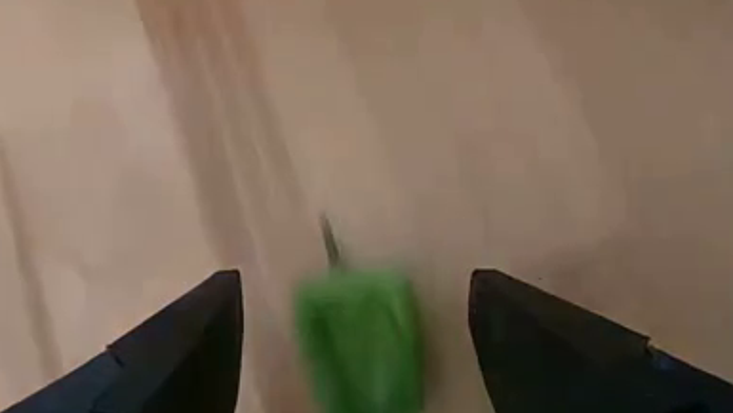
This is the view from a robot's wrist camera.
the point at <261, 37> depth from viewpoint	16cm
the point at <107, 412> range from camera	6cm
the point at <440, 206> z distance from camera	15cm
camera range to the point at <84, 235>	15cm
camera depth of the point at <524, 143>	15cm
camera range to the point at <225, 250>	15cm
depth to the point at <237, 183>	15cm
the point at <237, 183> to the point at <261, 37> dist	4cm
